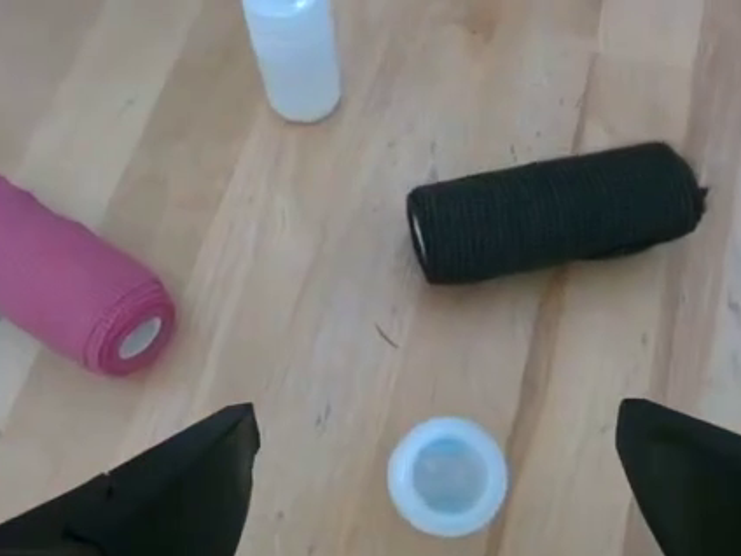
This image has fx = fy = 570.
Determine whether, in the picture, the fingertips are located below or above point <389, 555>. above
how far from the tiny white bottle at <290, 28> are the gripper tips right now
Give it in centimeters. 15.7
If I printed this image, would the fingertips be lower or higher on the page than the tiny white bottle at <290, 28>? lower
